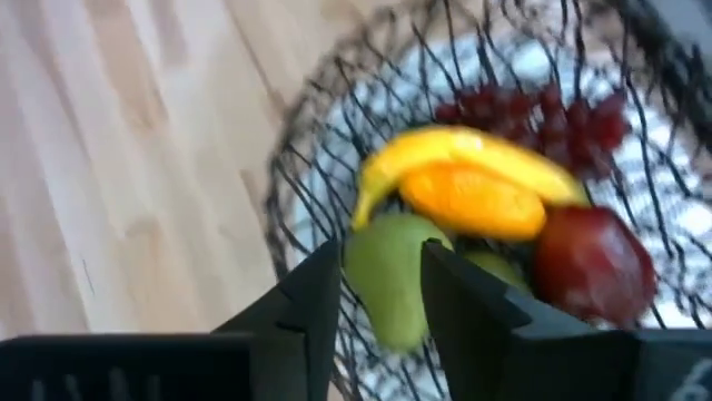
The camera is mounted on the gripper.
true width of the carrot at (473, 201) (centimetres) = 4.8
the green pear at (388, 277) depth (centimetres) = 23.7
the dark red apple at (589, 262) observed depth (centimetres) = 24.6
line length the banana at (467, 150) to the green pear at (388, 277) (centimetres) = 11.7
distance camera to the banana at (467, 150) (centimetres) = 27.8
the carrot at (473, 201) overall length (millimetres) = 112
